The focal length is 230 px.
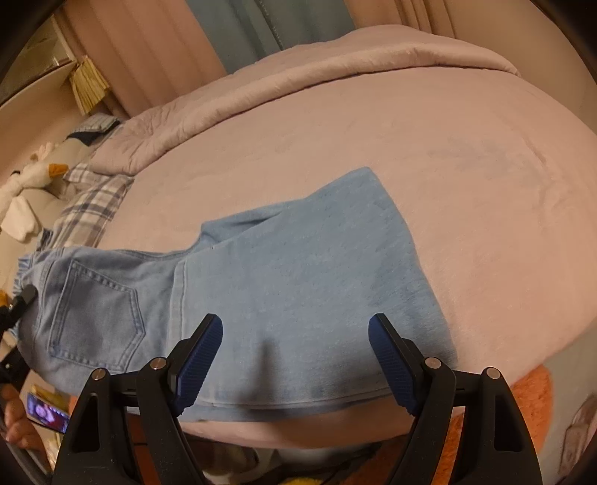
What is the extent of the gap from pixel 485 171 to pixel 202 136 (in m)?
0.720

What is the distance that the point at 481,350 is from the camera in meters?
0.108

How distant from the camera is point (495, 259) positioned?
133 millimetres

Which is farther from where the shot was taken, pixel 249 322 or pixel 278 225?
pixel 278 225

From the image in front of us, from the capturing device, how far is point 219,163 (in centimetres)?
41.3

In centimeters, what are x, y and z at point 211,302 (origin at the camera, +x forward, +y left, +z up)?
(19.4, 7.6, -4.1)

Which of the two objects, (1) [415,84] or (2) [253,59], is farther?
(2) [253,59]

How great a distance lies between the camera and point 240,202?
0.979ft

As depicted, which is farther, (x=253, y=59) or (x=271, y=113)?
(x=253, y=59)

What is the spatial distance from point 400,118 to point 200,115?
62.9 centimetres

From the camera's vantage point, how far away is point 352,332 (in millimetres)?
138

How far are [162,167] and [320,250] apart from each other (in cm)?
67.6

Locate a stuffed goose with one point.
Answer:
(33,175)

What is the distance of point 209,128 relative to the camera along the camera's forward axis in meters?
0.640

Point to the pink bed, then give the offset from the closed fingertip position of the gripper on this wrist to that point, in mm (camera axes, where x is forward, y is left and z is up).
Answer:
[447,186], offset (59, -148, 106)

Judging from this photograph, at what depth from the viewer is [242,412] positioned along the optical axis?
0.442 feet

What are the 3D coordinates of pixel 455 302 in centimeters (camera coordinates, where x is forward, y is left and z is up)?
(13.4, -11.1, -3.2)

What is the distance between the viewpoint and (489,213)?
154 mm

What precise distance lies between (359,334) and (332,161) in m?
0.220
